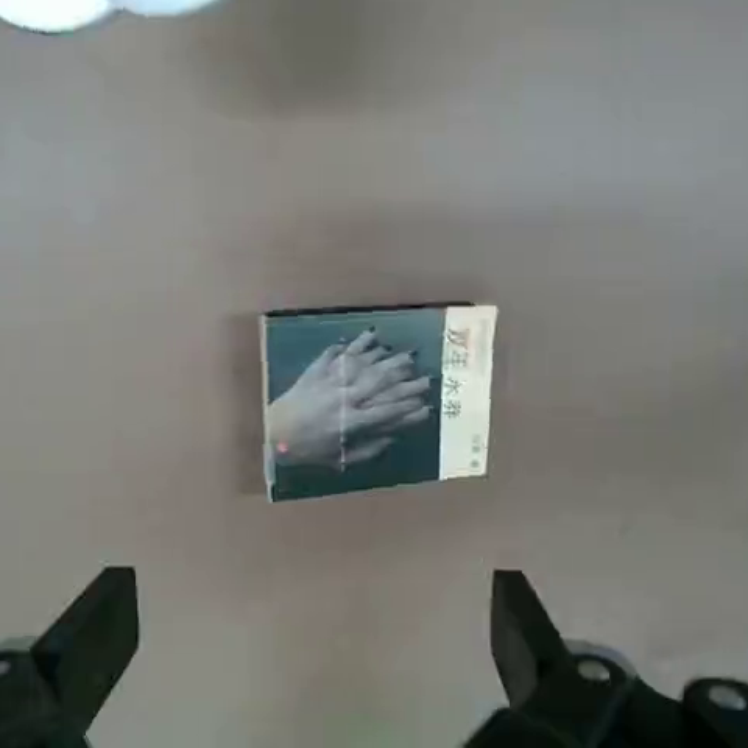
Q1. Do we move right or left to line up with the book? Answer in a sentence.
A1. I'd say right.

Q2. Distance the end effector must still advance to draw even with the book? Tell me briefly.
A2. 14.7 inches in the pointing direction.

